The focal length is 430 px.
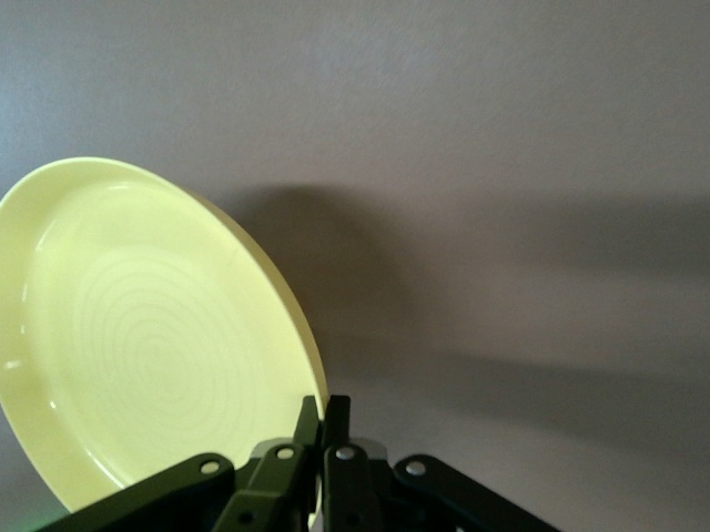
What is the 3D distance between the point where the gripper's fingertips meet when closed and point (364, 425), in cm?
10.0

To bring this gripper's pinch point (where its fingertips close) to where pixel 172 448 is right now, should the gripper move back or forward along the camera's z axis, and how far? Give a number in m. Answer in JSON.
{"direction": "forward", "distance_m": 0.032}

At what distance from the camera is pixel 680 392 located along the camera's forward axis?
0.185 meters

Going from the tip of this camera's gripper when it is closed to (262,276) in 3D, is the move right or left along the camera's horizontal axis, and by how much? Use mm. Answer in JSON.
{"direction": "left", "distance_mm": 20}

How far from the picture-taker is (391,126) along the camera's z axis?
20.1cm

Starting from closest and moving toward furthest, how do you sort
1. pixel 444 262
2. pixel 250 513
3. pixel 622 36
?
pixel 250 513, pixel 622 36, pixel 444 262

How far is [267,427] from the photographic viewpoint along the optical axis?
0.173 m

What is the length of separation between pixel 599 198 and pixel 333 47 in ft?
0.449

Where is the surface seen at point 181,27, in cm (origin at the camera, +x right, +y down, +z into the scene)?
(-9.5, -12.9, 22.8)

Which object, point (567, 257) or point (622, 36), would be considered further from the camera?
point (567, 257)

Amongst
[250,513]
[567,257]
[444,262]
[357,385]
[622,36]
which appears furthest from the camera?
[357,385]

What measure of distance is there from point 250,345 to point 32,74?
0.260 m

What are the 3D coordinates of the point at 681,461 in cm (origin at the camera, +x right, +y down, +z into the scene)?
(14.7, 8.8, 19.3)

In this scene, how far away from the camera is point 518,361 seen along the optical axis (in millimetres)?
209

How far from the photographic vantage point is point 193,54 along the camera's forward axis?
0.230m

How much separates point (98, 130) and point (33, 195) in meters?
0.132

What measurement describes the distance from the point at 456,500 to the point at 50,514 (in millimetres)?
530

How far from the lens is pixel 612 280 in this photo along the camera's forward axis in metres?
0.183

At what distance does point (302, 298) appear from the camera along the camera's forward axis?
248 mm

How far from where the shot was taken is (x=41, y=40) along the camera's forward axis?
0.269 metres

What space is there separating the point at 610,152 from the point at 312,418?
0.503 ft

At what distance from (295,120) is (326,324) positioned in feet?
0.368

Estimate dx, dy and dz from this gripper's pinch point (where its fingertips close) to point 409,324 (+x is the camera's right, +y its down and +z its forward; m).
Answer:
(0.038, -0.030, 0.062)

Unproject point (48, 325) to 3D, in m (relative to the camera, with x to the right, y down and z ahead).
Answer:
(-0.149, 0.028, 0.204)

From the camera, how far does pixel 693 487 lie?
0.195 m

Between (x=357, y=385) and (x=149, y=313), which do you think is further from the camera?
(x=357, y=385)

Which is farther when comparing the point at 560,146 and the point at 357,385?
the point at 357,385
